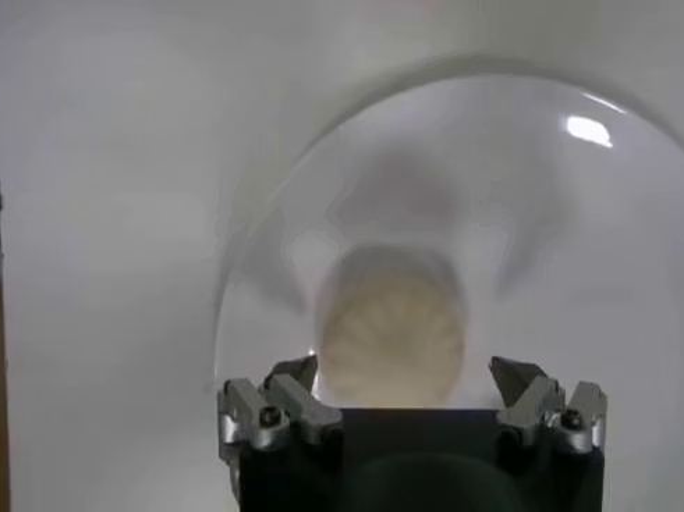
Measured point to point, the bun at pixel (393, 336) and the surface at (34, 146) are 0.237 meters apart.
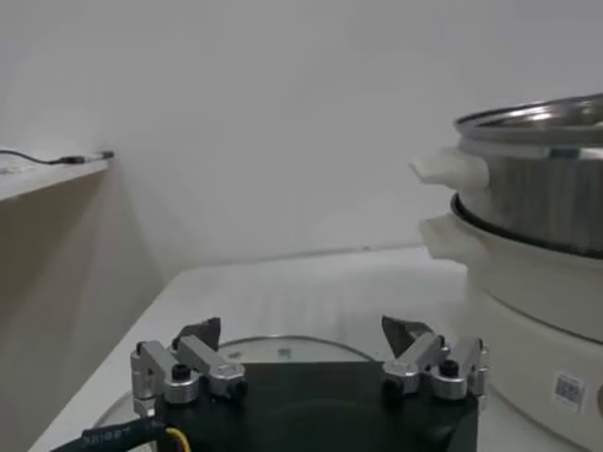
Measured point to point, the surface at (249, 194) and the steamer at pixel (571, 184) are 0.525 meters apart.
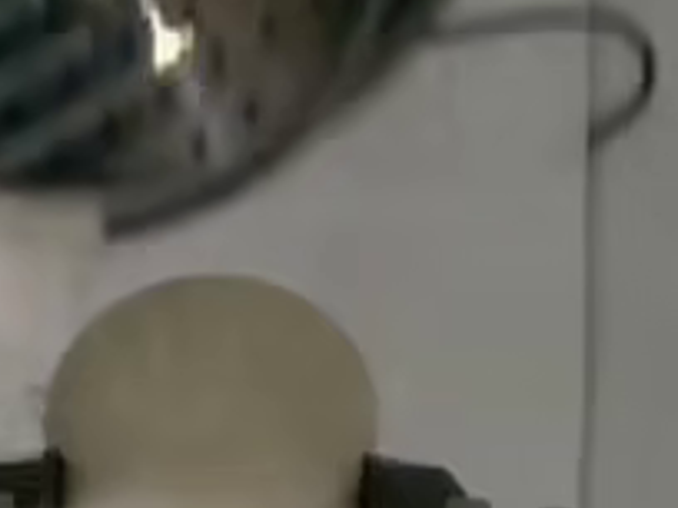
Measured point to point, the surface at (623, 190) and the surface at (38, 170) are 0.365 meters apart.
